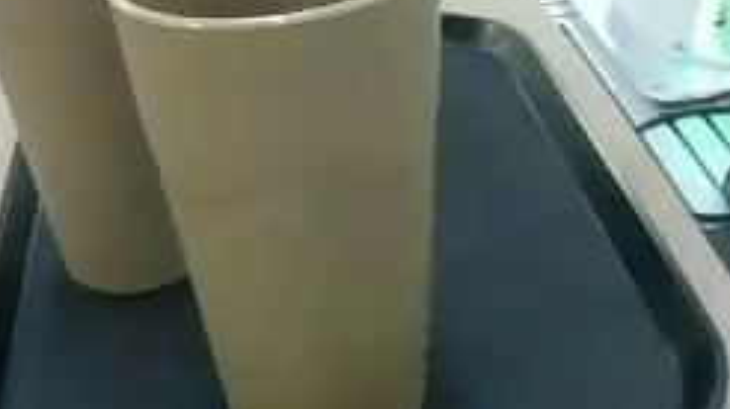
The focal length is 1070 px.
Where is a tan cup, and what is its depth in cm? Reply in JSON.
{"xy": [277, 28], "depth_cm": 23.5}
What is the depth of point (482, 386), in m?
0.356
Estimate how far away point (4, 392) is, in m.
0.386
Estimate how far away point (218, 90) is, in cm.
24.9
